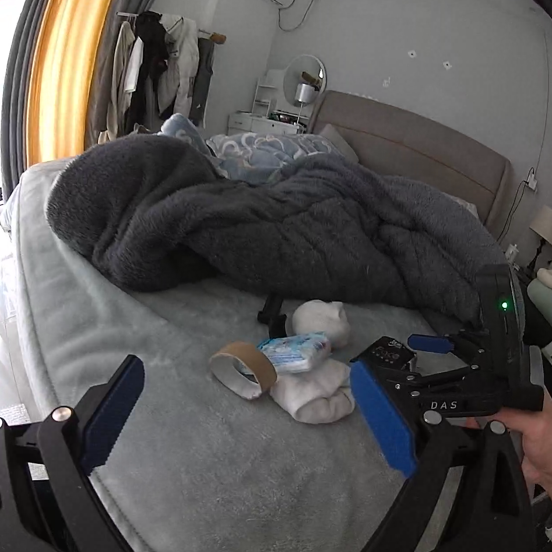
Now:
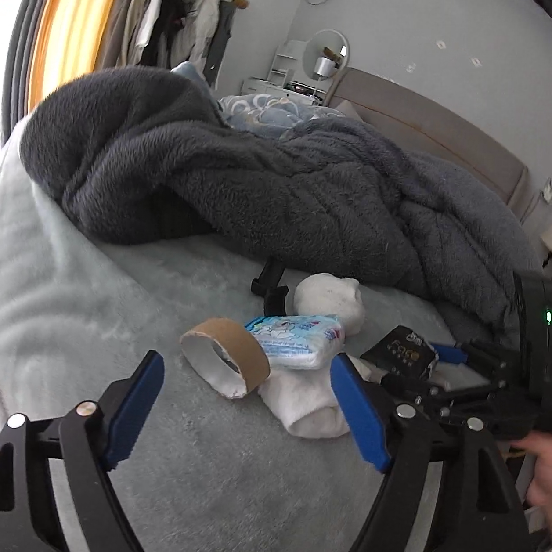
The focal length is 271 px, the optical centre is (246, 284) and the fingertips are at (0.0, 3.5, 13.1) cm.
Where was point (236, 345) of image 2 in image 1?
[251, 360]
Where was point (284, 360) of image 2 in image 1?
[286, 367]
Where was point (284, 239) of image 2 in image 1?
[280, 277]
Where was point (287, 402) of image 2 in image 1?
[291, 397]
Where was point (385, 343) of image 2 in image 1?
[370, 350]
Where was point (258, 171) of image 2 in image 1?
[254, 222]
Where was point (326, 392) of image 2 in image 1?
[319, 386]
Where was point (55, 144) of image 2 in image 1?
[82, 210]
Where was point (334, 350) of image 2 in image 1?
[322, 356]
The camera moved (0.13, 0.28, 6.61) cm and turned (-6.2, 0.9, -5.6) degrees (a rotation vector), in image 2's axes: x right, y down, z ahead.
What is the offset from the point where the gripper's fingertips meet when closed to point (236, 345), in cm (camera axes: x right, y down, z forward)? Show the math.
Same point in image 1: (251, 360)
Lens distortion: too large to triangulate
Depth: about 14.3 cm
Right of the camera = (x - centre x) * depth / focal length = (236 - 246) * 14.3 / 271 = -0.5 cm
Down from the camera = (y - centre y) * depth / focal length = (345 - 284) * 14.3 / 271 = 3.2 cm
From the fingertips = (right, down, depth) - fingertips = (-0.5, 3.2, 14.3) - (0.0, 3.5, 13.1) = (-0.5, -0.3, 1.2) cm
Is that point where the fingertips would close? maybe
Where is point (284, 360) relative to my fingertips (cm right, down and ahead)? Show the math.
Same point in image 1: (286, 367)
Lens distortion: too large to triangulate
Depth: about 15.0 cm
Right of the camera = (x - centre x) * depth / focal length = (284 - 246) * 15.0 / 271 = 2.1 cm
Down from the camera = (y - centre y) * depth / focal length = (360 - 284) * 15.0 / 271 = 4.2 cm
From the fingertips = (right, down, depth) - fingertips = (2.1, 4.2, 15.0) - (0.0, 3.5, 13.1) = (2.1, 0.7, 1.9) cm
Is that point where the fingertips would close? no
